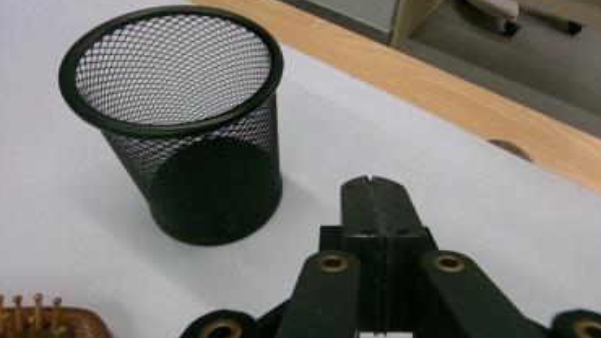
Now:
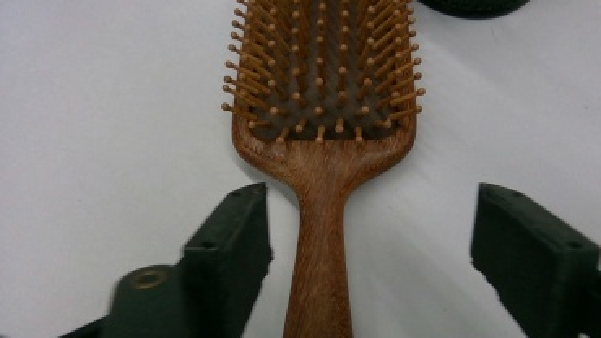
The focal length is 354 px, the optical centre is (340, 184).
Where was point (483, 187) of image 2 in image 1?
on the gripper
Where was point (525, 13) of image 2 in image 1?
[265, 234]
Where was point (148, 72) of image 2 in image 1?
out of view
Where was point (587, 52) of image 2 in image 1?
hidden
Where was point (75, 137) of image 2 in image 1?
out of view
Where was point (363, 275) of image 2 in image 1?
out of view
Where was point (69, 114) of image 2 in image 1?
out of view
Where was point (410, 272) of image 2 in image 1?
out of view
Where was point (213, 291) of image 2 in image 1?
on the gripper
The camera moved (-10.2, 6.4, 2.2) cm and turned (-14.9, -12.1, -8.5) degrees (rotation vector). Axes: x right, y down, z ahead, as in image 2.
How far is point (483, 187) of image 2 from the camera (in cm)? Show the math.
Match in image 1: it moves with the camera, so can't triangulate
Depth by eye ≈ 9.5 cm
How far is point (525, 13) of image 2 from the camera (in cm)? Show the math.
Match in image 1: (265, 234)
Lens distortion: small
Without the rotation = (265, 234) rotated by (14.9, 12.1, 8.5) degrees = (341, 135)
Disparity in x = 341 − 525 = -184 px
Pixels from centre = 341 − 340 = 1 px
Depth = (focal length × move right − pixels from centre × move ahead) / disparity = (354 × (-10.2) − 1 × 2.2) / (-184) = (-3610.8 − 2.2) / (-184) = -3613 / (-184) = 19.6 cm
